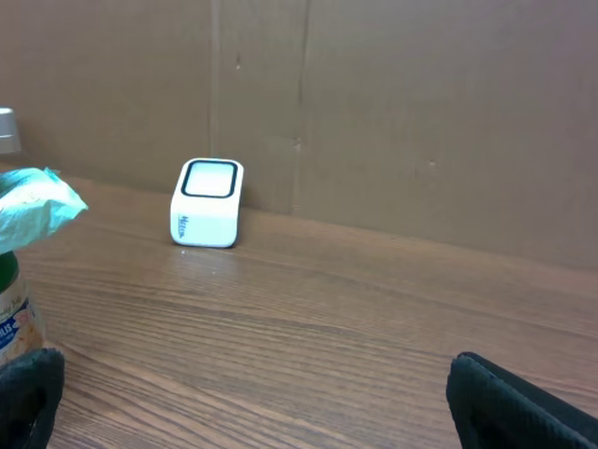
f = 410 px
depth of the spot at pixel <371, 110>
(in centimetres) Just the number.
57.2
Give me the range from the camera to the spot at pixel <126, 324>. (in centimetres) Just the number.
37.9
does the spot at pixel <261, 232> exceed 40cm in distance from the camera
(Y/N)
Y
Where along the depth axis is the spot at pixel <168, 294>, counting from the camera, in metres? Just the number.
0.431
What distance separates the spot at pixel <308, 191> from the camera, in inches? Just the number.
25.3
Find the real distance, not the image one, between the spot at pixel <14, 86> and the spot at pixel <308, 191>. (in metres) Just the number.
0.605
